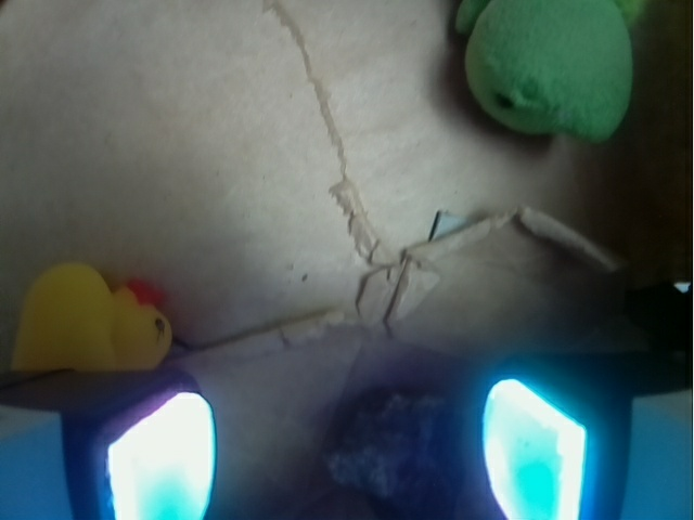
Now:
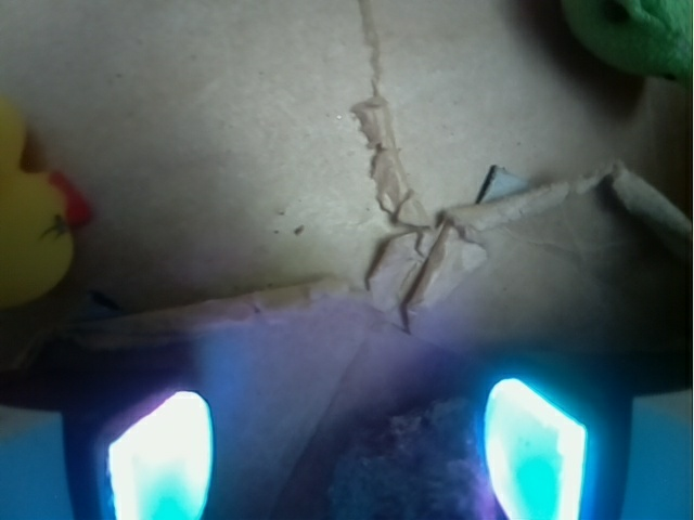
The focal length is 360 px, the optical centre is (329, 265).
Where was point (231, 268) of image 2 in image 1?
[261, 310]
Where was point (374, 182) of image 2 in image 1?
[352, 238]
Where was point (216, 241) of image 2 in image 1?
[249, 293]
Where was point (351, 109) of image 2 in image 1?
[329, 191]
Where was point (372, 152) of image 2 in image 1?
[348, 217]
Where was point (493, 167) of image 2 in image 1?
[438, 212]
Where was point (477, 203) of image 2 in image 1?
[429, 240]
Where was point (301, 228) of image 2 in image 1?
[306, 276]
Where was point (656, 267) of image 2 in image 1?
[581, 265]
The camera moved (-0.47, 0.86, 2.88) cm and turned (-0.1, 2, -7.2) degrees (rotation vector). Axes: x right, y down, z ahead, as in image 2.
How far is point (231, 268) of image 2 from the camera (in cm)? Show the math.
Match in image 1: (261, 310)
Lens distortion: small
Without the rotation = (261, 310) rotated by (0.1, -2, 7.2) degrees = (243, 300)
Disparity in y = 300 - 268 = 32 px
Pixels from centre = 300 - 265 = 35 px
Depth = (focal length · move down - pixels from centre · move ahead) / disparity = (360 · 0.86 - 35 · 2.88) / 32 = (309.6 - 100.8) / 32 = 208.8 / 32 = 6.5 cm
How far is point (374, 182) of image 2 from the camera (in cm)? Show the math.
Match in image 1: (352, 238)
Lens distortion: small
Without the rotation = (352, 238) rotated by (0.1, -2, 7.2) degrees = (343, 240)
Disparity in y = 240 - 182 = 58 px
Pixels from centre = 240 - 265 = -25 px
Depth = (focal length · move down - pixels from centre · move ahead) / disparity = (360 · 0.86 - (-25) · 2.88) / 58 = (309.6 - (-72)) / 58 = 381.6 / 58 = 6.6 cm
